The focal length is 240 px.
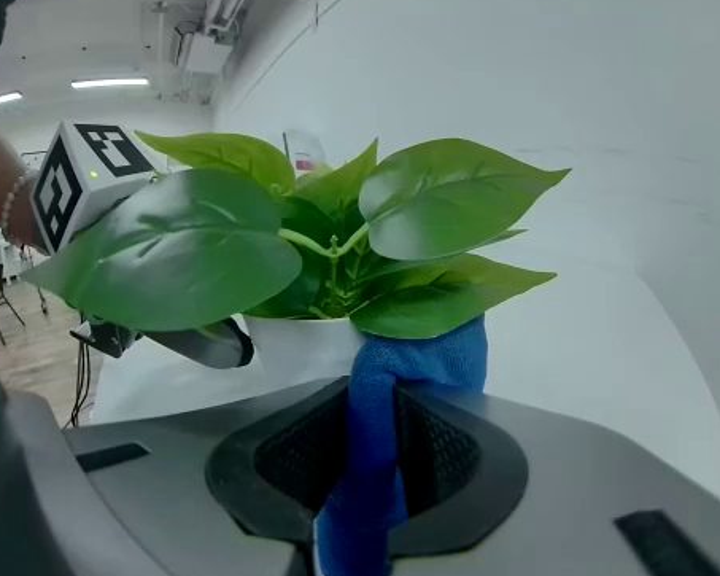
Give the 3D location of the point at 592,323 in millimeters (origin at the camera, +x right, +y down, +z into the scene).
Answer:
(607, 117, 478)

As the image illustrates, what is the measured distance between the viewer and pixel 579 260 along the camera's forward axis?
489 mm

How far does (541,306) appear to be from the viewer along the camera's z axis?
1.912 feet

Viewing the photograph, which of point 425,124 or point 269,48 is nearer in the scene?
point 425,124

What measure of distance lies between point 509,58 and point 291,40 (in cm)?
174.8

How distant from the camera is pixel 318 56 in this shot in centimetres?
108.3

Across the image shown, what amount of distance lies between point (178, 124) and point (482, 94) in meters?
5.72

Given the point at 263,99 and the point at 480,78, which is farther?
the point at 263,99

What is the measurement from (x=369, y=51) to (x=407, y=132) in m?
0.52

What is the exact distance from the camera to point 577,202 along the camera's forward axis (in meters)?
0.46

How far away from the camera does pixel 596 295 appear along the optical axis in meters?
0.46

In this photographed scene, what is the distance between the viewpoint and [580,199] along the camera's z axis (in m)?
0.45

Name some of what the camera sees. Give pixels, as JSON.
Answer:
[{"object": "leaves", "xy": [352, 239]}, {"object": "blue cloth", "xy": [380, 438]}, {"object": "pot", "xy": [296, 339]}]

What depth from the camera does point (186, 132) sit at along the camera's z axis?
3.78m

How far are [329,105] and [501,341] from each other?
141.7 centimetres

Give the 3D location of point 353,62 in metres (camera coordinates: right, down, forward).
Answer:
(-0.058, -1.115, 0.905)

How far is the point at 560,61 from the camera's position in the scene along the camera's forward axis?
0.35m

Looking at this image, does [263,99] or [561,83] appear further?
[263,99]
